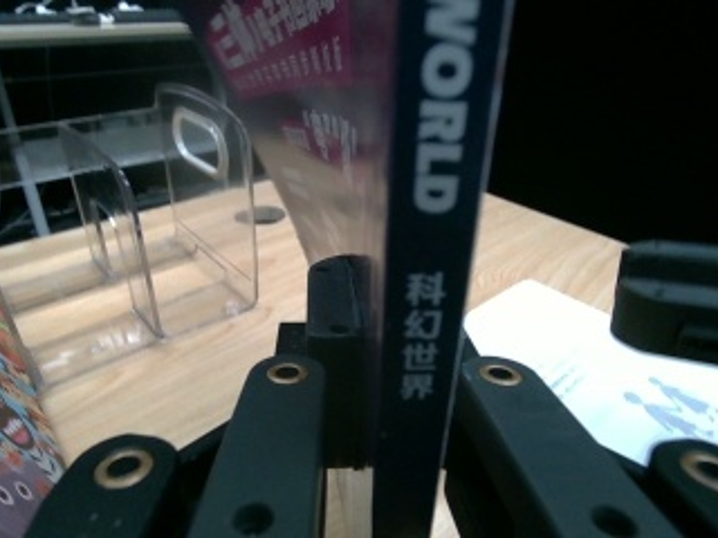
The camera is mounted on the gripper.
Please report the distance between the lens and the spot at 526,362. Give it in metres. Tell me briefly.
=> The depth is 0.284 m.
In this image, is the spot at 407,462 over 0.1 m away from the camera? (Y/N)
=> N.
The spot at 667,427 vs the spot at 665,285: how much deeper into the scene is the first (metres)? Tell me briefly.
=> It's 0.083 m farther away.
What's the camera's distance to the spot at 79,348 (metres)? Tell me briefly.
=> I'd estimate 0.313 m.
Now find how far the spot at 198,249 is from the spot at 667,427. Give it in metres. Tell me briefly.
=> Close to 0.349 m.
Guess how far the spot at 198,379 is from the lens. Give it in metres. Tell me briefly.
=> About 0.304 m from the camera.
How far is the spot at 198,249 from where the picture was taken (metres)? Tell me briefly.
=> The camera is 0.417 m from the spot at 198,249.
